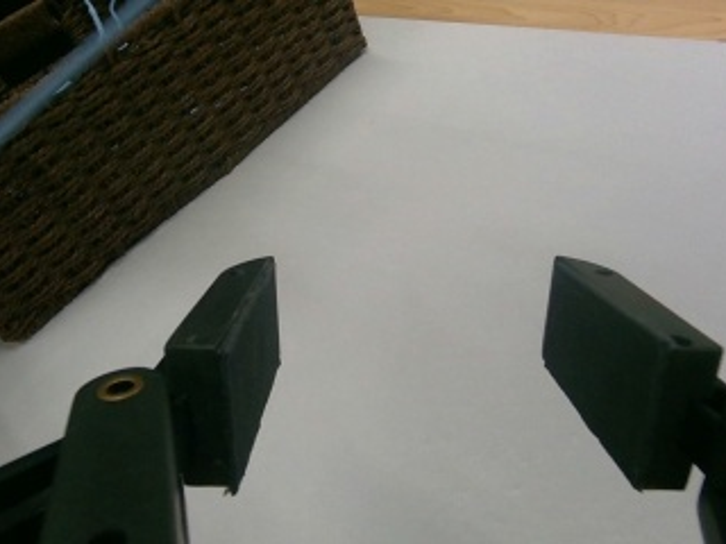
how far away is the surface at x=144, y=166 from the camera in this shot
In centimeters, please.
34.1 centimeters

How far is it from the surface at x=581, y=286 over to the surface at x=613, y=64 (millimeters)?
322 millimeters

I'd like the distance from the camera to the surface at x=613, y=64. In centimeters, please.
34.1 centimeters

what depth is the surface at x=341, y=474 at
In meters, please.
0.212 meters

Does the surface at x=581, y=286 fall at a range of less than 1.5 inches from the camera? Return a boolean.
False

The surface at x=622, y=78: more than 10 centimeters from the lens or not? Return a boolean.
True

